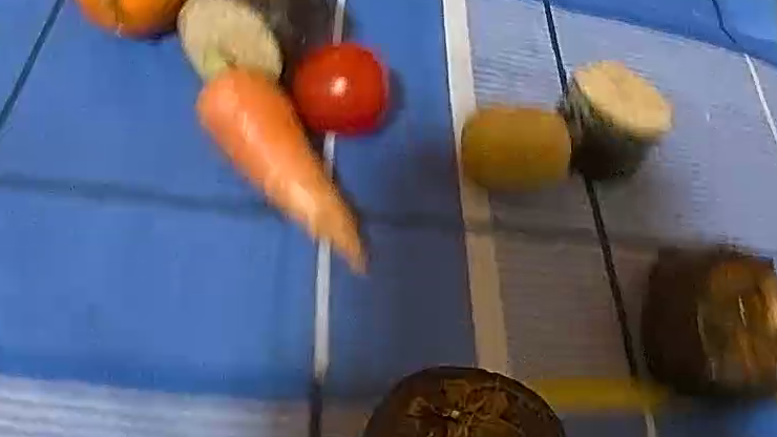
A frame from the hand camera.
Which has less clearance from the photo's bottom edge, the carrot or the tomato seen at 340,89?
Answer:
The carrot.
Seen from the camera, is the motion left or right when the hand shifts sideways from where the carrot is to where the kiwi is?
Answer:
Right.
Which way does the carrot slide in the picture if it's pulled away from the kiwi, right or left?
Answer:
Left.
